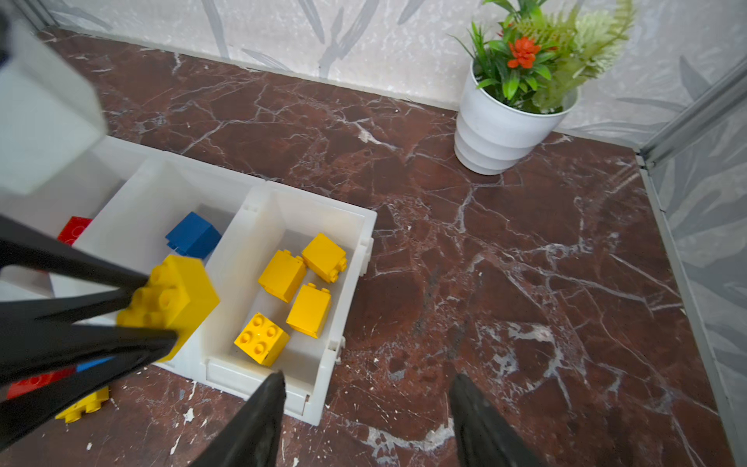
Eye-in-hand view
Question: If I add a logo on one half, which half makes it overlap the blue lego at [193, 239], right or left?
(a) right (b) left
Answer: b

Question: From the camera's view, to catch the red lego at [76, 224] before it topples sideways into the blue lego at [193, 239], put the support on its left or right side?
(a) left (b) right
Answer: b

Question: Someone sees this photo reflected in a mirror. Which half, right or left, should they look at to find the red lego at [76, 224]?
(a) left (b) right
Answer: b

